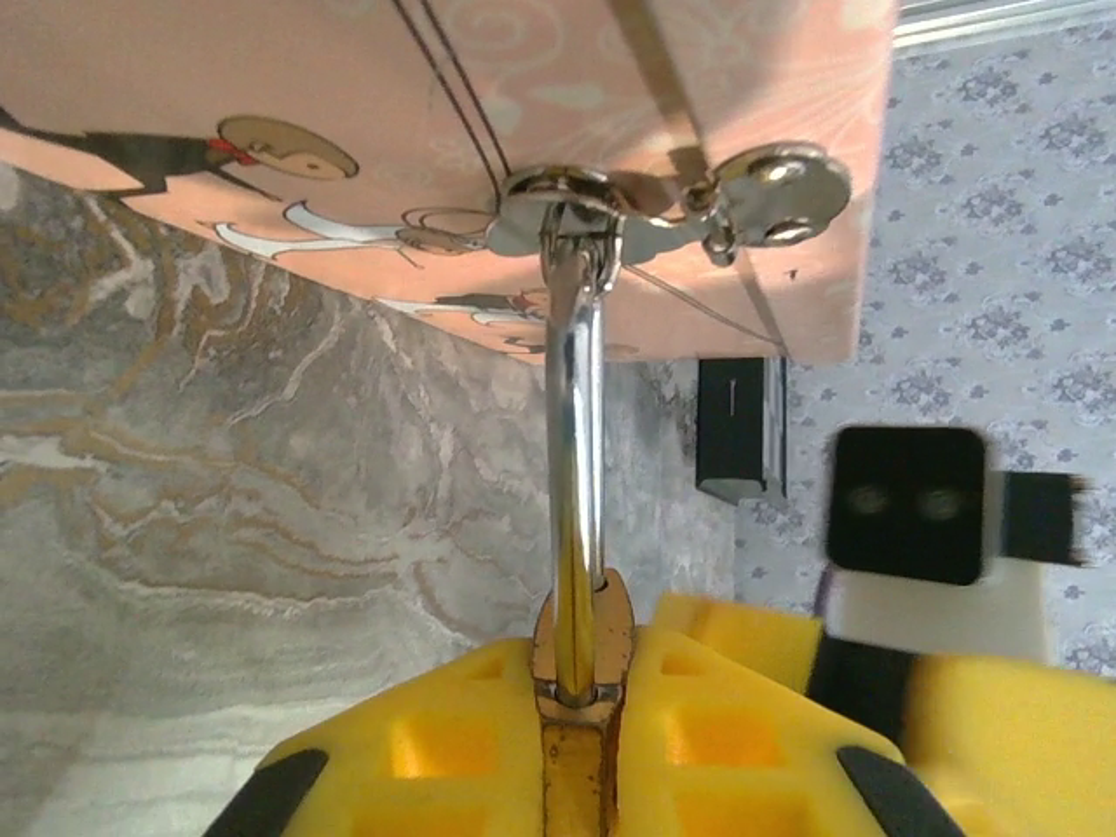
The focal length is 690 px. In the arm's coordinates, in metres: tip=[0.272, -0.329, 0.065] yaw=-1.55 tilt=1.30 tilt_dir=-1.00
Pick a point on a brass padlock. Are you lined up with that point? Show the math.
Brass padlock: pixel (576, 523)
Spot straight below the gripper: (288, 647)
Error right in the picture ≈ -0.016 m (measured in the arm's xy plane; from this camera angle, the point appears right of the landing spot)
Error up in the picture ≈ 0.022 m
Picture right, in the arm's axes = (cos(yaw), sin(yaw)) = (cos(-1.55), sin(-1.55)) = (0.021, -1.000)
Picture up, in the arm's axes = (-sin(yaw), cos(yaw)) = (1.000, 0.021)
Move = error right × picture right + error up × picture up = -0.016 × (0.021, -1.000) + 0.022 × (1.000, 0.021) = (0.022, 0.016) m
Target = tip + move = (0.272, -0.329) + (0.022, 0.016) = (0.294, -0.313) m
Distance to move = √(0.022² + 0.016²) = 0.027 m
Lined up (within 0.02 m)? 0.027 ≥ 0.02, so no
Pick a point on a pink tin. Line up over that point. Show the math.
Pink tin: pixel (349, 105)
Spot straight below the gripper: (288, 647)
Error right in the picture ≈ -0.044 m (measured in the arm's xy plane; from this camera angle, the point appears right of the landing spot)
Error up in the picture ≈ 0.059 m
Picture right, in the arm's axes = (cos(yaw), sin(yaw)) = (cos(-1.55), sin(-1.55)) = (0.021, -1.000)
Picture up, in the arm's axes = (-sin(yaw), cos(yaw)) = (1.000, 0.021)
Move = error right × picture right + error up × picture up = -0.044 × (0.021, -1.000) + 0.059 × (1.000, 0.021) = (0.058, 0.045) m
Target = tip + move = (0.272, -0.329) + (0.058, 0.045) = (0.330, -0.284) m
Distance to move = √(0.058² + 0.045²) = 0.073 m
Lined up to begin with (within 0.02 m)? 0.073 ≥ 0.02, so no
